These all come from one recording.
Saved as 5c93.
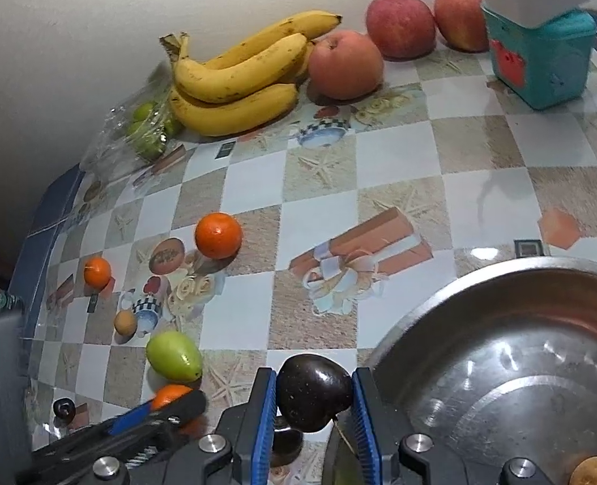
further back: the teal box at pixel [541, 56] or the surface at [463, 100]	The surface at [463, 100].
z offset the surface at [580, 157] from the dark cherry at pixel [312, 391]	8.4 cm.
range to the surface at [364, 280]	23.0 cm.
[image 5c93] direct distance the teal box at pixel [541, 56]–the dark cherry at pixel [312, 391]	27.0 cm.
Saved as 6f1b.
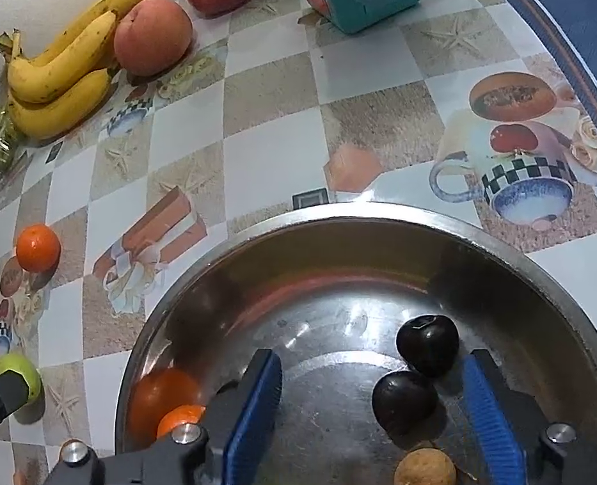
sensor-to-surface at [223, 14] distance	32.7 cm.
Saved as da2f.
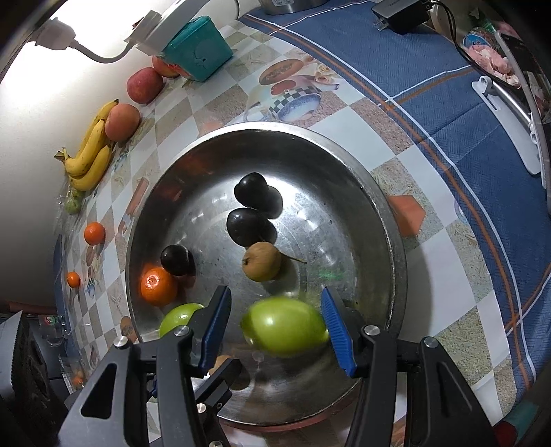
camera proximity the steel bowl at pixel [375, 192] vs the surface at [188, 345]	The surface at [188, 345].
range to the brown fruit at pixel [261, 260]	13.1 cm.
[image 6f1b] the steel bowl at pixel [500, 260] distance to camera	13.6 cm.
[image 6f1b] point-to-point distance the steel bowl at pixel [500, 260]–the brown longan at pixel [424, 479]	9.1 cm.
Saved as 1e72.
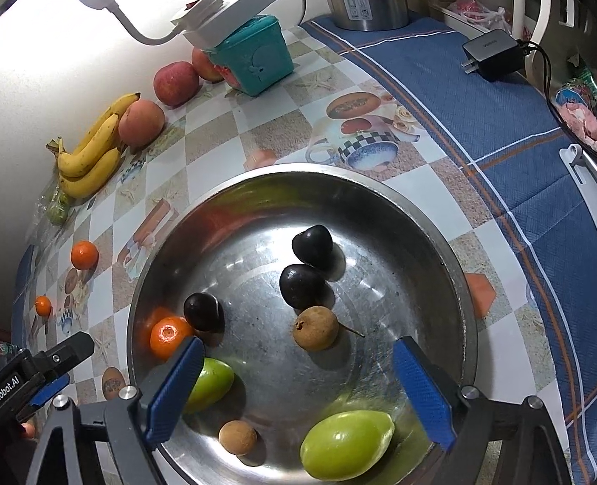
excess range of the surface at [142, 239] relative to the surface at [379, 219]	9.2 cm.
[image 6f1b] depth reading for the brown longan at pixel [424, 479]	12.5 cm.
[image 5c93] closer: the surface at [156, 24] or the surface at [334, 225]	The surface at [334, 225].
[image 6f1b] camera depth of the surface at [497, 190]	17.7 cm.
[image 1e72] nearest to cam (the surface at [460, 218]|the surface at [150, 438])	The surface at [150, 438].
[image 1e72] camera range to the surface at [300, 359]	15.4 cm.
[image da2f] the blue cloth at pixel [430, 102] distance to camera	11.8 cm.
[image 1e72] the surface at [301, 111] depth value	23.7 cm.
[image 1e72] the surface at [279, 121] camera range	24.1 cm.
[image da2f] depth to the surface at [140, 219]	17.8 cm.
